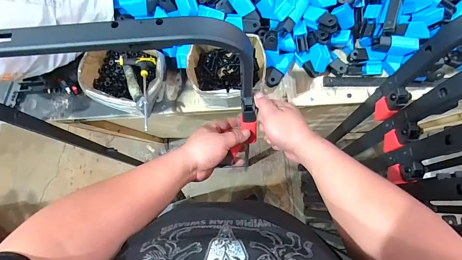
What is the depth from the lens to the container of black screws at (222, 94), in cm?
58.1
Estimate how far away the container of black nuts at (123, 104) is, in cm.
58.4
